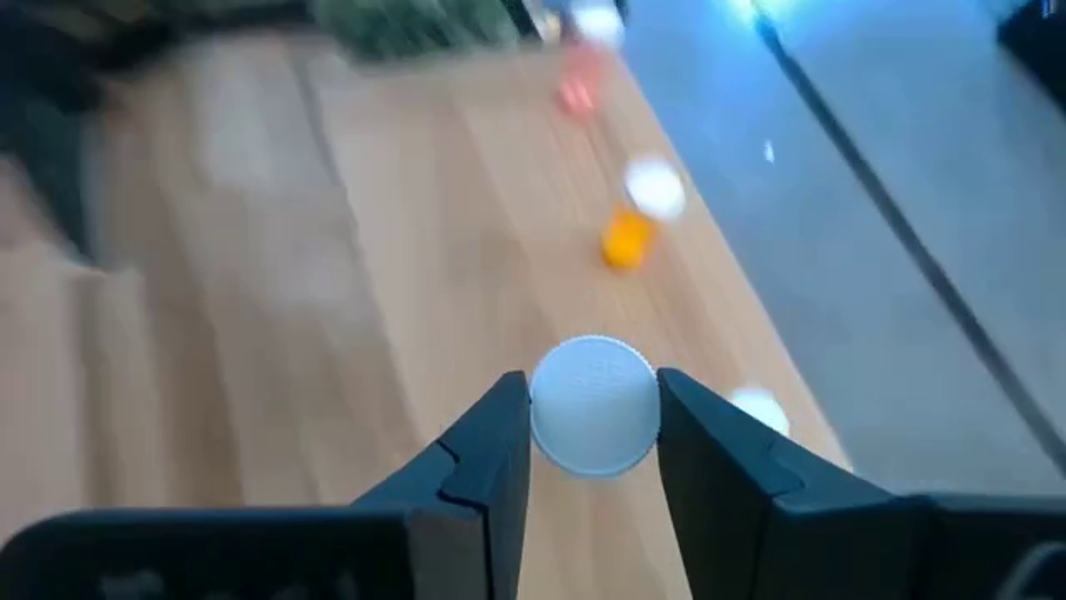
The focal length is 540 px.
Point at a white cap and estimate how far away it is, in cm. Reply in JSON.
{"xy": [593, 389], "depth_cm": 9.8}
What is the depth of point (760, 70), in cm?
171.2
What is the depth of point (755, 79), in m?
1.695
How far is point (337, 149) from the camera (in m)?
0.294
